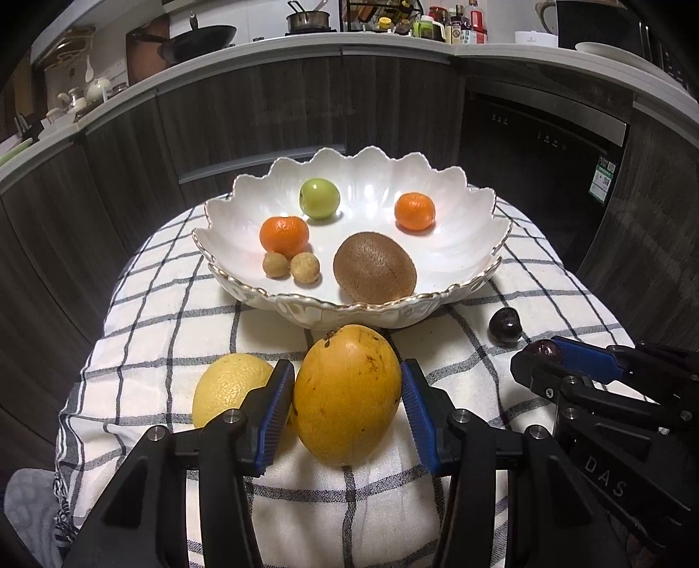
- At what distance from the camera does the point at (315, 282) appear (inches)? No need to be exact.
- 9 in
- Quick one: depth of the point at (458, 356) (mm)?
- 183 mm
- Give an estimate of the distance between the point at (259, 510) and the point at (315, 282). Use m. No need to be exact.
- 0.19 m
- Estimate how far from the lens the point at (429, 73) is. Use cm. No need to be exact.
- 61 cm
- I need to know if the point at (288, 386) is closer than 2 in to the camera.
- no
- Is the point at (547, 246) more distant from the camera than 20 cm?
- yes
